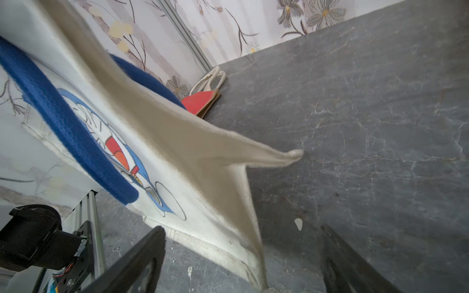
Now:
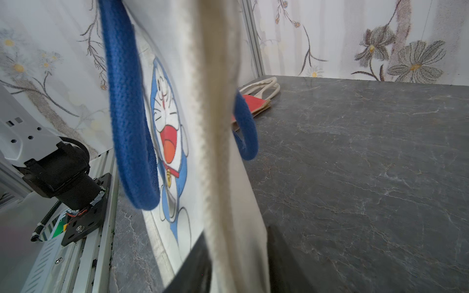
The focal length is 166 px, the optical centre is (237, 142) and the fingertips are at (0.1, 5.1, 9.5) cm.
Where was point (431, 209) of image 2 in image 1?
[348, 124]
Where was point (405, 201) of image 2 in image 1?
[330, 125]
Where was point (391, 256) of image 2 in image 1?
[325, 171]
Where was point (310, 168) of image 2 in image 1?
[260, 133]
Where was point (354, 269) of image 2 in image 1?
[301, 195]
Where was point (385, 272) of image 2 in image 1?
[322, 185]
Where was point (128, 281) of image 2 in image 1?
out of view
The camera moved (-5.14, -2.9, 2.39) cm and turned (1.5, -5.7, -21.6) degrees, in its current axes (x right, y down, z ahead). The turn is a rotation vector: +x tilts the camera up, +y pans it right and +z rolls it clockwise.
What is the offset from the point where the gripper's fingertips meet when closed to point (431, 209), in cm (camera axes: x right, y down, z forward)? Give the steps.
Match in image 1: (348, 124)
Lens distortion: small
With the camera's turn undone = (348, 124) rotated by (-1.5, 5.7, 21.6) degrees = (371, 176)
Shift in x = 371 - 431 = -60 px
Pixels from centre = 371 - 237 = 134 px
Depth = (focal length * move right - pixels from centre * move ahead) / shift = (166 * (-5.14) - 134 * 2.39) / (-60) = (-853.24 - 320.26) / (-60) = -1173.5 / (-60) = 19.6 cm
Right of the camera: about 22.9 cm
Down from the camera: about 7.5 cm
Offset = (right, down, depth) - fingertips = (22.9, 7.5, 19.6) - (0.1, 5.1, 9.5) = (22.8, 2.4, 10.1) cm
Between the fingers? no
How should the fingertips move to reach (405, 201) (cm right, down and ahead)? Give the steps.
Match in image 1: (330, 125)
Lens distortion: small
With the camera's turn undone = (330, 125) rotated by (-1.5, 5.7, 21.6) degrees = (352, 169)
Shift in x = 352 - 405 = -53 px
Pixels from centre = 352 - 237 = 115 px
Depth = (focal length * move right - pixels from centre * move ahead) / shift = (166 * (-5.14) - 115 * 2.39) / (-53) = (-853.24 - 274.85) / (-53) = -1128.09 / (-53) = 21.3 cm
Right of the camera: about 21.6 cm
Down from the camera: about 7.1 cm
Offset = (right, down, depth) - fingertips = (21.6, 7.1, 21.3) - (0.1, 5.1, 9.5) = (21.5, 2.0, 11.8) cm
Between the fingers? no
